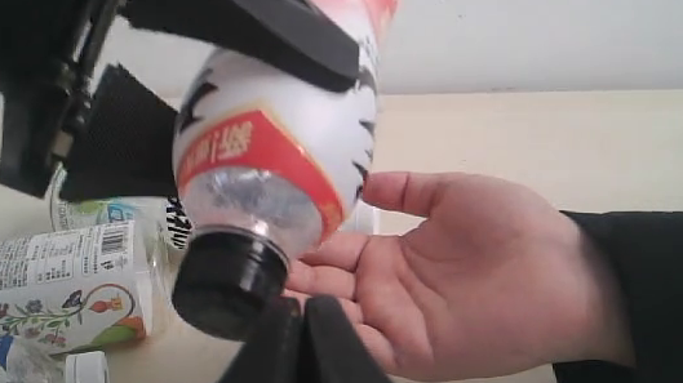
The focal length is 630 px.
Q: how do i move the hand so it points straight at the pink bottle at (276,139), left/right and up/down
Answer in a sentence.
A: Move 0.004 m left and 0.023 m up.
Q: What's the forward offset of the pink bottle at (276,139) from the fingertips along the tool axis? Tell me briefly.
A: 0.050 m from the fingertips.
